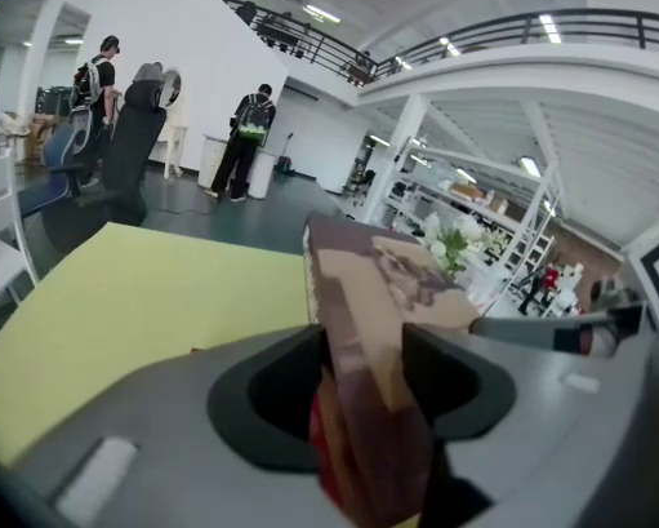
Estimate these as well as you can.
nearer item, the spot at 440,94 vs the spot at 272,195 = spot at 440,94
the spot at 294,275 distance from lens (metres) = 0.51
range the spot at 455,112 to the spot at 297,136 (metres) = 4.16
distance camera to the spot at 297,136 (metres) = 4.78
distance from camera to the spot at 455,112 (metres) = 2.27
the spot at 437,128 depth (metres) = 3.00
